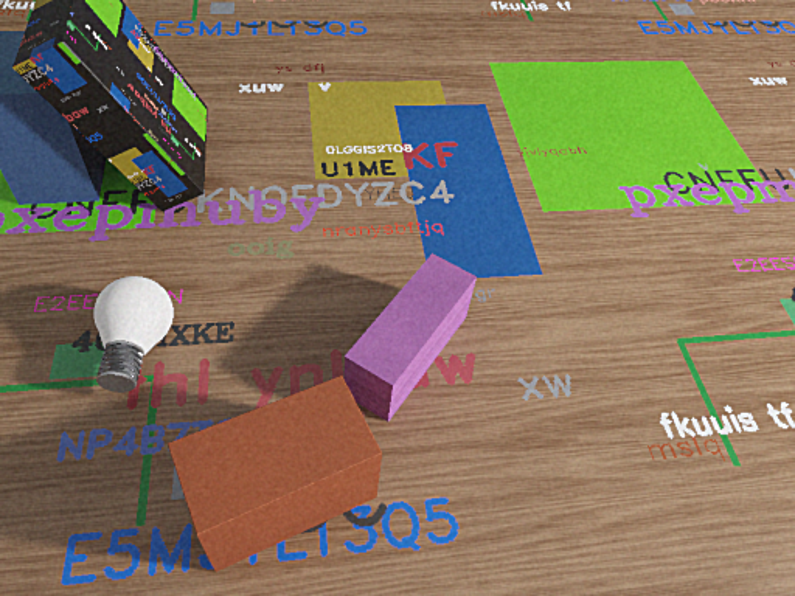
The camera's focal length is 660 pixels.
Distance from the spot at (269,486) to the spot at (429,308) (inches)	4.3
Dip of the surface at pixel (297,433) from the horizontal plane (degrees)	0
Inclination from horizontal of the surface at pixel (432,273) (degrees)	0
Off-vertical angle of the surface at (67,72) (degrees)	0
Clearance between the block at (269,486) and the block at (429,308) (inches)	0.5
